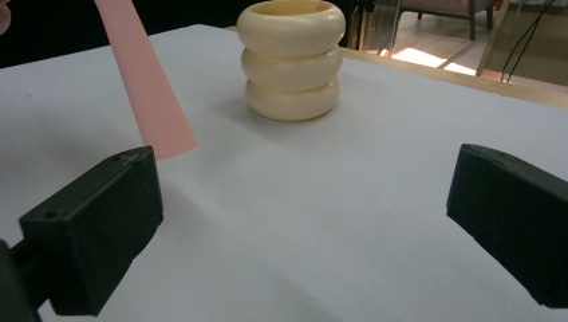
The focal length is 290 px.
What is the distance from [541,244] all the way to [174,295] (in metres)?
0.160

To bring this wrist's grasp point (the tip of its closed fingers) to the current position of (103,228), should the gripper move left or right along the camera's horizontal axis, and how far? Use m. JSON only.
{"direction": "left", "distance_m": 0.048}

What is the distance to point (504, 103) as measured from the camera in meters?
0.317

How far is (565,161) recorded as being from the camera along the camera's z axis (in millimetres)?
235

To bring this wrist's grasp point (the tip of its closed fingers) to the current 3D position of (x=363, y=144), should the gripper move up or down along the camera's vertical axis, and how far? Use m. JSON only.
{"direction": "up", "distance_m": 0.022}

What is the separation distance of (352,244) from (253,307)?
0.070 m

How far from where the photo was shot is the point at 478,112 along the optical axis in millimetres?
305

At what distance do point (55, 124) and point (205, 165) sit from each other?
7.86 inches

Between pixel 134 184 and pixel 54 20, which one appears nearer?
pixel 134 184

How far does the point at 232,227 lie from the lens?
19.4 cm

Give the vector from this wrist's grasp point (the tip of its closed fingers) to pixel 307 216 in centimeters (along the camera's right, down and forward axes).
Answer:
(0.8, 3.2, 8.7)

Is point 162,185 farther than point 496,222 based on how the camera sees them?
Yes

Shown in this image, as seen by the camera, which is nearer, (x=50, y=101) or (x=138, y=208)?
(x=138, y=208)

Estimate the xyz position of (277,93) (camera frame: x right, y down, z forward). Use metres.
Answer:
(-0.005, -0.065, 0.281)

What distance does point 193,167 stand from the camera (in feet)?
0.810

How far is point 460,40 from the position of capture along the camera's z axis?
2.772 m

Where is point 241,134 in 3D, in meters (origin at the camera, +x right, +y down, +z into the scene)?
(-0.041, -0.025, 0.285)

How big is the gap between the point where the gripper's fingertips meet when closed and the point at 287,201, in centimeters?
10.2

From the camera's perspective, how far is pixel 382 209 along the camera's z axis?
0.201m

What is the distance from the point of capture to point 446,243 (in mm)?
178

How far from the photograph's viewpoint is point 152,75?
0.184 metres

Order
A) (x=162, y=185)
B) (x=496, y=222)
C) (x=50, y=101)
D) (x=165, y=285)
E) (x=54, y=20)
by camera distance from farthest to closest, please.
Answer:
(x=54, y=20), (x=50, y=101), (x=162, y=185), (x=165, y=285), (x=496, y=222)

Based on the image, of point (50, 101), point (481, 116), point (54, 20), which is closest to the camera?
point (481, 116)

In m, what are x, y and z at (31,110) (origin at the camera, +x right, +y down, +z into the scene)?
(-0.299, -0.059, 0.342)

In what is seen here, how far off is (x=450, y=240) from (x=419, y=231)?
18 mm

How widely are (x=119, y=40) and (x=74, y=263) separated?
0.570ft

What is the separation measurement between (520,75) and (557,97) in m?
1.092
